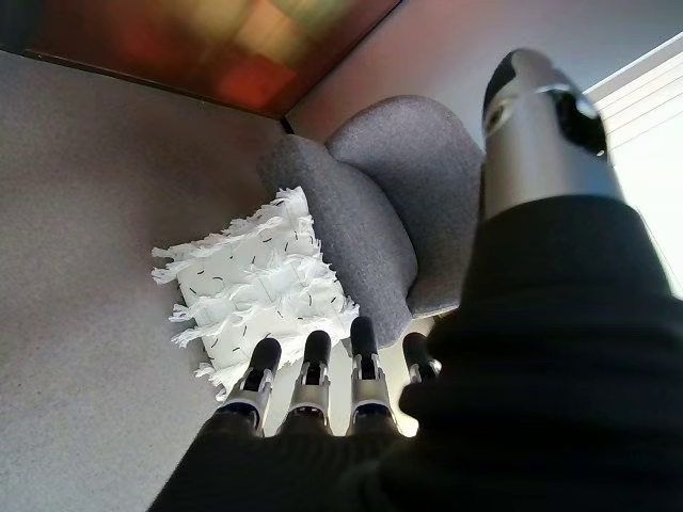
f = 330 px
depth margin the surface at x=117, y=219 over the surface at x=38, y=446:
28 cm
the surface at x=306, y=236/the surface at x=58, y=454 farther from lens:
The surface at x=306, y=236
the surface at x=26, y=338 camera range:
59 cm
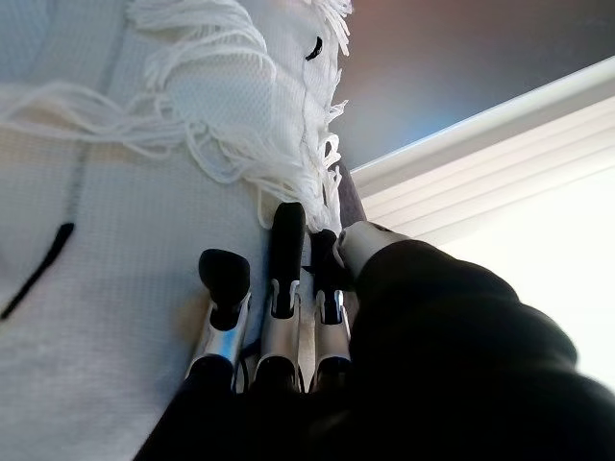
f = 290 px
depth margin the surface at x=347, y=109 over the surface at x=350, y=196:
18 cm
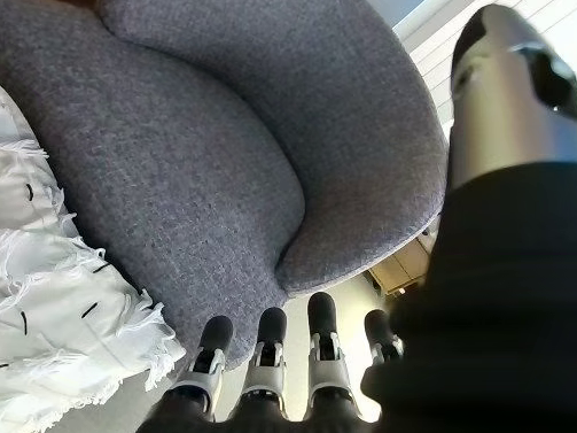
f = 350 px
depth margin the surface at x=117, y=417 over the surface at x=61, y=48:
17 cm
